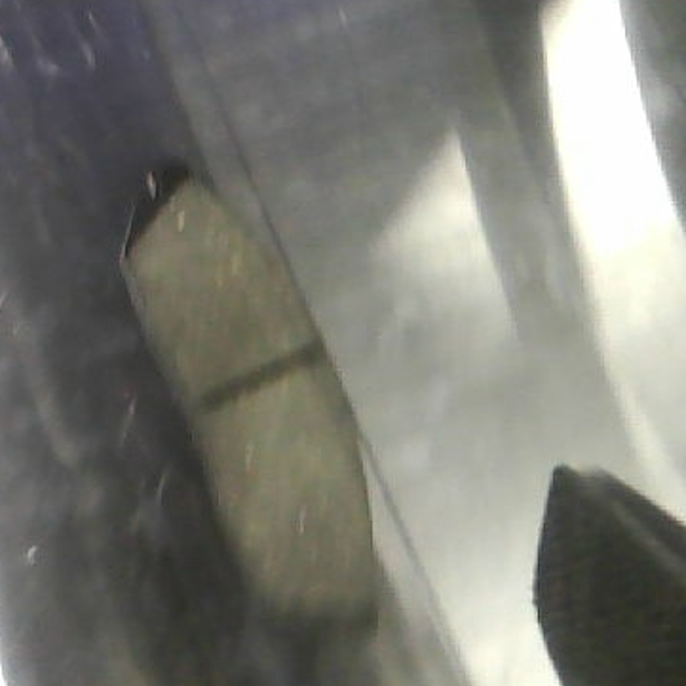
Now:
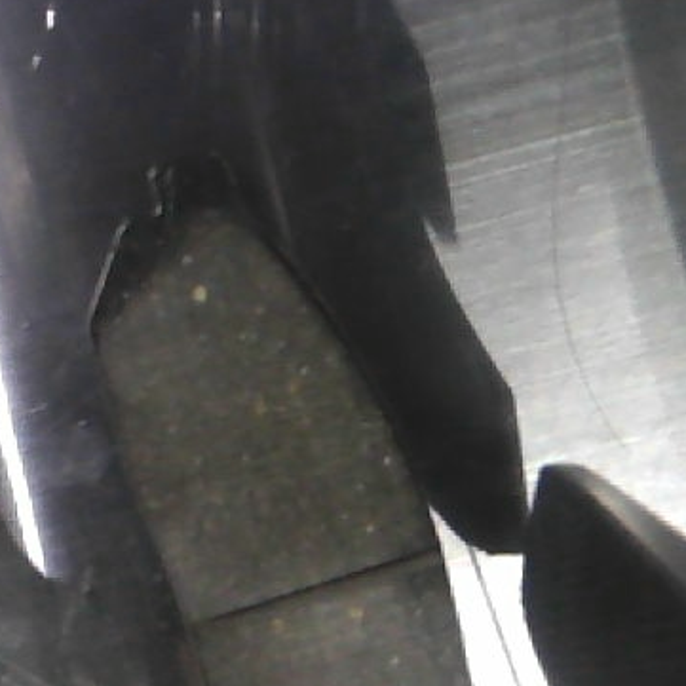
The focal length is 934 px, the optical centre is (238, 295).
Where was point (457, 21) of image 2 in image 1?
[296, 87]
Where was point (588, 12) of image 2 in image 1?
[362, 76]
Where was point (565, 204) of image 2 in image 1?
[367, 169]
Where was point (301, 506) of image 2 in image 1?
[247, 327]
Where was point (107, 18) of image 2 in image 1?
[119, 102]
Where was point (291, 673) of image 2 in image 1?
[254, 421]
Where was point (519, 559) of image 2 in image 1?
[375, 359]
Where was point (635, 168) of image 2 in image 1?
[400, 148]
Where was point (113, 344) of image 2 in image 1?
[138, 253]
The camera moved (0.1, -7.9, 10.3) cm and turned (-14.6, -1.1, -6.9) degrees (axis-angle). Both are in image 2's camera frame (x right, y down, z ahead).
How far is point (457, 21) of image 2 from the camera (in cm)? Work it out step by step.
Match in image 1: (296, 87)
Lens distortion: small
Corrected for the turn = (296, 87) rotated by (14.6, 1.1, 6.9) degrees = (363, -173)
Parallax in y = -173 − 21 = -194 px
Pixels from centre = -173 − 295 = -468 px
Depth = (focal length × move down − pixels from centre × move ahead) / parallax = (934 × (-7.9) − (-468) × 10.3) / (-194) = (-7378.6 − (-4820.4)) / (-194) = -2558.2 / (-194) = 13.2 cm
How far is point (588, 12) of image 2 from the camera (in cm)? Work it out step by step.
Match in image 1: (362, 76)
Lens distortion: small
Corrected for the turn = (362, 76) rotated by (14.6, 1.1, 6.9) degrees = (437, -178)
Parallax in y = -178 − 12 = -190 px
Pixels from centre = -178 − 295 = -473 px
Depth = (focal length × move down − pixels from centre × move ahead) / parallax = (934 × (-7.9) − (-473) × 10.3) / (-190) = (-7378.6 − (-4871.9)) / (-190) = -2506.7 / (-190) = 13.2 cm
